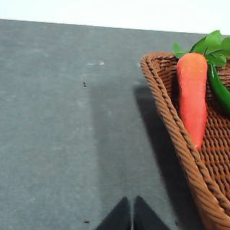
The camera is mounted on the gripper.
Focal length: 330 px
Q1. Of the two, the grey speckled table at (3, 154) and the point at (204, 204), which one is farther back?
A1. the grey speckled table at (3, 154)

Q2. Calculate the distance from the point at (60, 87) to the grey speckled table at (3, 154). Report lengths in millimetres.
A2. roughly 159 mm

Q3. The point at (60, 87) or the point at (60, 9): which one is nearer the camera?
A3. the point at (60, 87)

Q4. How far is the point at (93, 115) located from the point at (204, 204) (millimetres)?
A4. roughly 226 mm

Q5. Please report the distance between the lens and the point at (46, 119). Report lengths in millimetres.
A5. roughly 399 mm

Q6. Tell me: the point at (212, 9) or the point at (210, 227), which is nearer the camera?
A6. the point at (210, 227)

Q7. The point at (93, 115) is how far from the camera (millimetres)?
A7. roughly 416 mm

